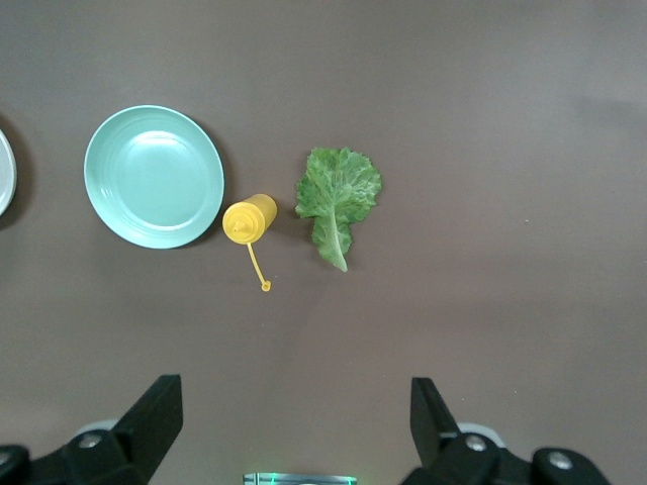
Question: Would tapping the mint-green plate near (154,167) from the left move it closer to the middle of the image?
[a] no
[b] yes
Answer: b

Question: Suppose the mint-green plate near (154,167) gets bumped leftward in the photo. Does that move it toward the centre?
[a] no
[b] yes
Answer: a

